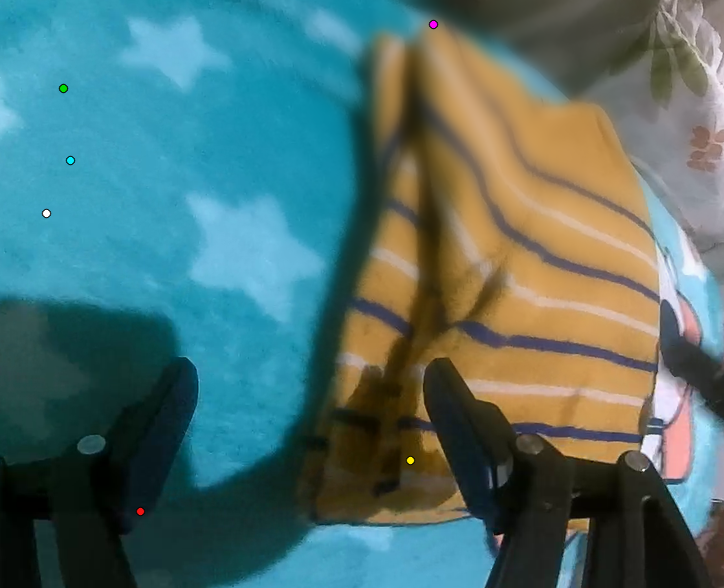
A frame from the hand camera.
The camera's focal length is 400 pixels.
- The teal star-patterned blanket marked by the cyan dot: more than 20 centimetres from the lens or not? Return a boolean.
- False
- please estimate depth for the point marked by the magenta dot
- Approximately 17.8 centimetres.
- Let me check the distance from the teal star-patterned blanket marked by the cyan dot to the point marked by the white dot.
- Approximately 2.6 centimetres.
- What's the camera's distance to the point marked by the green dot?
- Approximately 12.3 centimetres.
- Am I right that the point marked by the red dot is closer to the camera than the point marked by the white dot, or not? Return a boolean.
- True
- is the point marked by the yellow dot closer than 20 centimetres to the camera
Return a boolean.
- True
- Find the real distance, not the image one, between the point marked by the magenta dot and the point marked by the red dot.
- Approximately 23.9 centimetres.
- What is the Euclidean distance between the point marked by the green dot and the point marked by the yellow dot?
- Approximately 20.6 centimetres.
